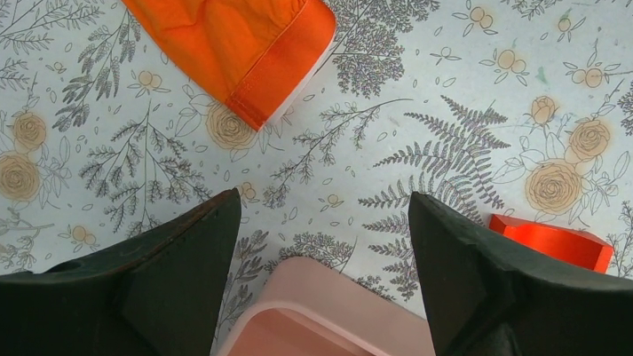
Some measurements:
The Euclidean distance from the gripper fingertips to the pink tray at (296, 335) is 195 millimeters.
The red block at (573, 246) sits 218 millimeters from the gripper's fingertips.
